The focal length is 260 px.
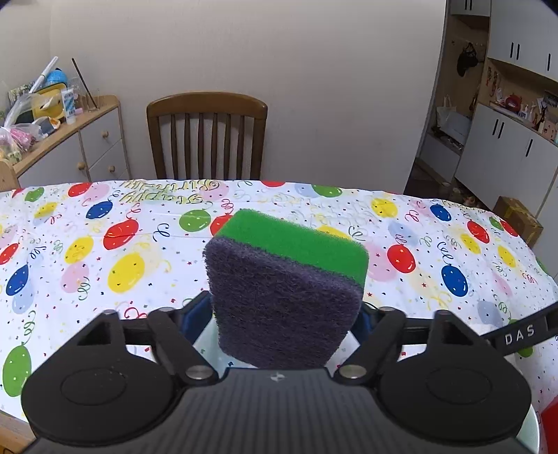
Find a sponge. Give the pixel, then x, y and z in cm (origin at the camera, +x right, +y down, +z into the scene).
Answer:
[285,293], at (0.4, 2.3, 9.5)

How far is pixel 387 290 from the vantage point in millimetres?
224

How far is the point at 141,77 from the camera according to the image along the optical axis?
724 millimetres

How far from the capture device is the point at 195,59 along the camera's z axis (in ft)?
2.37

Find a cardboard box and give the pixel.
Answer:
(519, 220)

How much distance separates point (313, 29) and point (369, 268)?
86.3cm

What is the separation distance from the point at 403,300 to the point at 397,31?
100.7 cm

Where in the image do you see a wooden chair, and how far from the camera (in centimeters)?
(208, 136), 90.2 centimeters

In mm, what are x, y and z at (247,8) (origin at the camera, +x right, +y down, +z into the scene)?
(-97, -746, 628)

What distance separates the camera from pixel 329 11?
64.9 centimetres

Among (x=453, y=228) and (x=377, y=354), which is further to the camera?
(x=453, y=228)

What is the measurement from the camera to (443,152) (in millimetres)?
2132

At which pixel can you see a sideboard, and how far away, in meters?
(90, 139), 0.611 meters

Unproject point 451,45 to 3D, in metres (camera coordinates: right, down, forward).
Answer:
(1.809, -1.921, 1.699)

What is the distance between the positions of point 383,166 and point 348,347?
41.44 inches

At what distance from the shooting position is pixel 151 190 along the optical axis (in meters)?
0.32

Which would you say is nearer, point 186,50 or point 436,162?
point 186,50

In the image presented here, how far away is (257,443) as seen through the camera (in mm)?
36

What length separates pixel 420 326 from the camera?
84 mm

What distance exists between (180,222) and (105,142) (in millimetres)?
709

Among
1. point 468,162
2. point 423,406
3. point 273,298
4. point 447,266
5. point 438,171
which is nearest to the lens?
point 423,406
